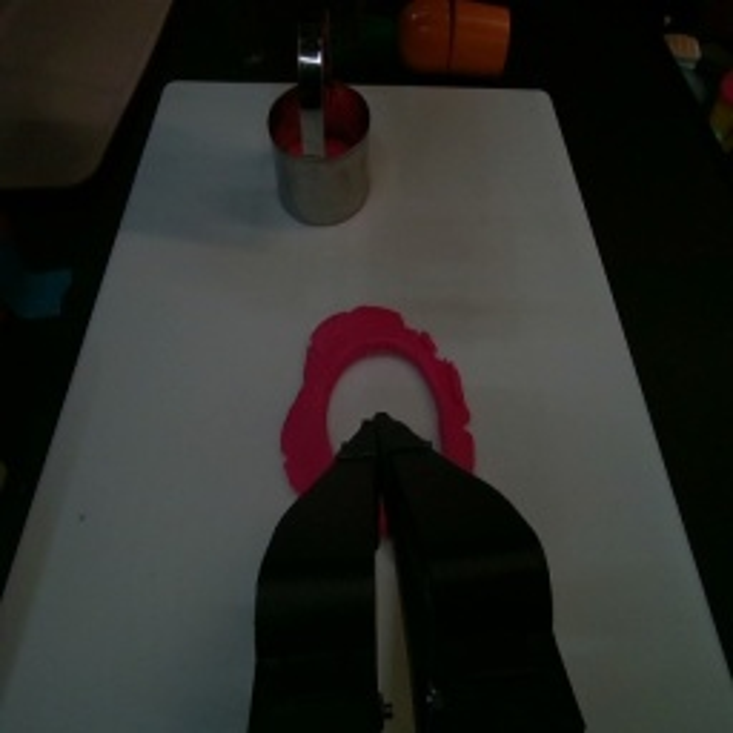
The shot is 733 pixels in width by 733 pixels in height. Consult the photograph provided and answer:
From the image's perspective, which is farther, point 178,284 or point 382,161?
point 382,161

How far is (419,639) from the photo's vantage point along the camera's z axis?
0.104 metres

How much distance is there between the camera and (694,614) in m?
0.165

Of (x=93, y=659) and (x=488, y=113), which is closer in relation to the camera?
(x=93, y=659)

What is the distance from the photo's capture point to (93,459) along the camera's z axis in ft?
0.611

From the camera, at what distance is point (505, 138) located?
28.4cm

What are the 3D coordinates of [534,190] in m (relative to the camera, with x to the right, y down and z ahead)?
(0.099, -0.079, 0.264)

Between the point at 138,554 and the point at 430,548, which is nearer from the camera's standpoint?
the point at 430,548

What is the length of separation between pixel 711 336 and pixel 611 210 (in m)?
0.075

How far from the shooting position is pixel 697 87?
0.545 m

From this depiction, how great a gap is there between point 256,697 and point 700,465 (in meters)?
0.204

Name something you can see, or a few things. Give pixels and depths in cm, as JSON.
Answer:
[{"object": "board", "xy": [545, 290], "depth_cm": 23.1}]

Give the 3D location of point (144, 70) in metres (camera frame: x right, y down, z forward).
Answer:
(-0.153, -0.154, 0.305)

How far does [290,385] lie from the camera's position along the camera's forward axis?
0.204 m

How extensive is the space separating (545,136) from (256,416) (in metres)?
0.227

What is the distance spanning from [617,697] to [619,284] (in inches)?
5.96

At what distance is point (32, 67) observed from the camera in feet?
1.006

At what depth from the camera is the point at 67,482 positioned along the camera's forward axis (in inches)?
7.16
